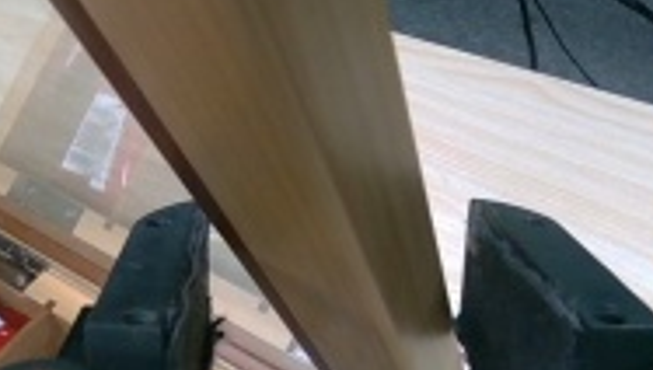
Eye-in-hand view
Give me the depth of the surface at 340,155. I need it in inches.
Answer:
Relative to the camera, the surface at 340,155 sits at a depth of 2.6in.
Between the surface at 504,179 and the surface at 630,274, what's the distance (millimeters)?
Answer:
Between the surface at 504,179 and the surface at 630,274, the distance is 74mm.
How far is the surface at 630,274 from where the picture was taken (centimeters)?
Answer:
The distance from the camera to the surface at 630,274 is 33.5cm.
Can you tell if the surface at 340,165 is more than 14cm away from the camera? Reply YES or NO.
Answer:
NO
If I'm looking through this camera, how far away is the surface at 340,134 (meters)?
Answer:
From where the picture was taken, the surface at 340,134 is about 0.064m away.
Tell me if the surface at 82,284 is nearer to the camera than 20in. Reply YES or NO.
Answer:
YES
